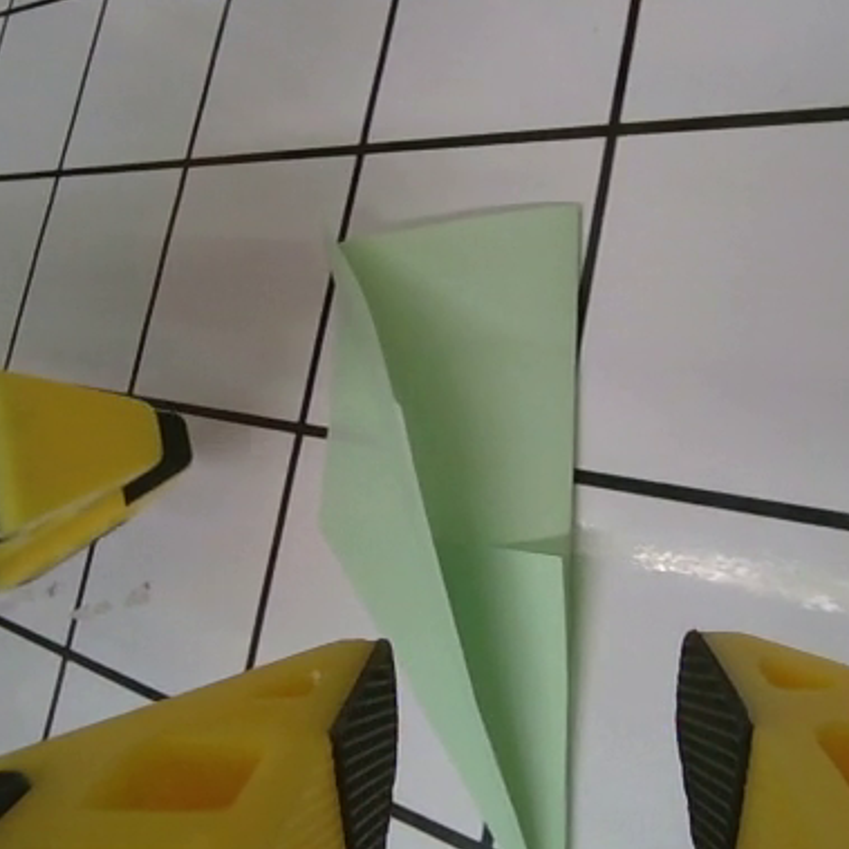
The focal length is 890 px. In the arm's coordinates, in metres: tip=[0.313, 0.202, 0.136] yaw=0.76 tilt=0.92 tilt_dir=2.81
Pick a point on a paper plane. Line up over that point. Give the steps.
Paper plane: pixel (464, 417)
Spot straight below the gripper: (834, 660)
Offset right in the picture ≈ -0.098 m
Offset up in the picture ≈ 0.070 m
Picture right, in the arm's axes = (cos(yaw), sin(yaw)) = (cos(0.76), sin(0.76)) = (0.725, 0.689)
Picture up, in the arm's axes = (-sin(yaw), cos(yaw)) = (-0.689, 0.725)
Move = offset right × picture right + offset up × picture up = -0.098 × (0.725, 0.689) + 0.070 × (-0.689, 0.725) = (-0.119, -0.017) m
New position = tip + move = (0.313, 0.202) + (-0.119, -0.017) = (0.194, 0.185) m
Distance to move = √((-0.119)² + (-0.017)²) = 0.120 m
Lined up already (within 0.02 m)? 0.120 ≥ 0.02, so no
